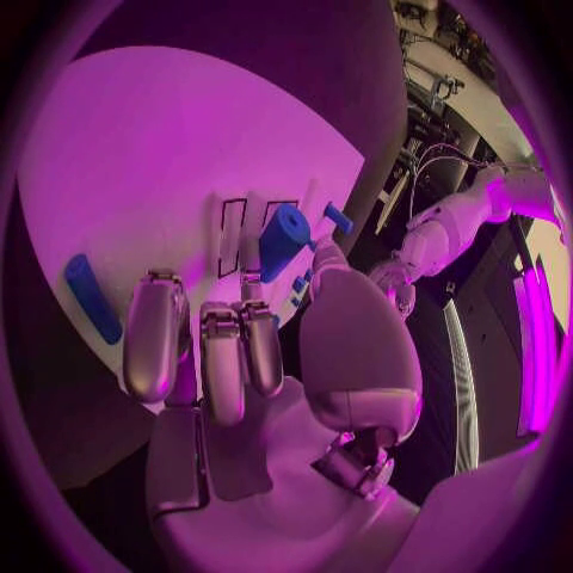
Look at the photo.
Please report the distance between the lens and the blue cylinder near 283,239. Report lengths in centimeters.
11.2 centimeters.
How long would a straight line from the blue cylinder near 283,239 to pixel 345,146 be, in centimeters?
16.1 centimeters.
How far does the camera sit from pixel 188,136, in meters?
0.062 meters.
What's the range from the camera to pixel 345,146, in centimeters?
17.3 centimeters.
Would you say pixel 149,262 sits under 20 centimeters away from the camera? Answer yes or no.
Yes.
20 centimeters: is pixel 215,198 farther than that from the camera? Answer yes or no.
No.
